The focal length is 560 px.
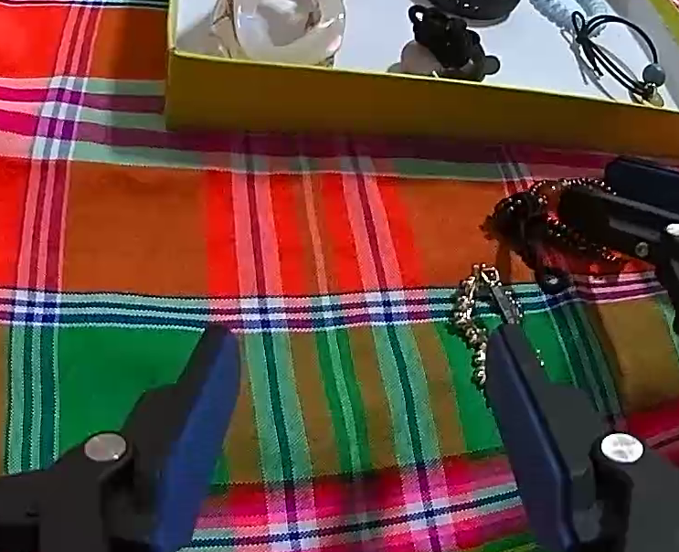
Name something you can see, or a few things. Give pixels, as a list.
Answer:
- gold chain (483, 310)

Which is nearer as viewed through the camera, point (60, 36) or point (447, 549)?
point (447, 549)

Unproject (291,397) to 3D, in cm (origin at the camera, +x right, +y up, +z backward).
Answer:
(-1.3, -3.3, -14.8)

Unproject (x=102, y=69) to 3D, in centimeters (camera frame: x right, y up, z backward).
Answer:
(-8.6, 7.1, -18.0)

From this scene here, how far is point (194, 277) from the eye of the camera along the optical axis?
157 millimetres

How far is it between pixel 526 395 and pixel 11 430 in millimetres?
121

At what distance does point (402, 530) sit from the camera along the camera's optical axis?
0.453 ft

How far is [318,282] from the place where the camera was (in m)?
0.166

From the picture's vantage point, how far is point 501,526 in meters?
0.143

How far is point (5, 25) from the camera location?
17.5cm

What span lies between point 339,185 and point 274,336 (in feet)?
0.186

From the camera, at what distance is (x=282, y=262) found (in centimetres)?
16.6

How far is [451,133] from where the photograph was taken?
199 millimetres

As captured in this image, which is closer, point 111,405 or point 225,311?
point 111,405

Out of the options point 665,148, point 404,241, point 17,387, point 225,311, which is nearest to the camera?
point 17,387

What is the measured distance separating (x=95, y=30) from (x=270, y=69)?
0.286 feet

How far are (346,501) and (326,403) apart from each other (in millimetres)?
27

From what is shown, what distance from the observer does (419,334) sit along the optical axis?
0.166 m
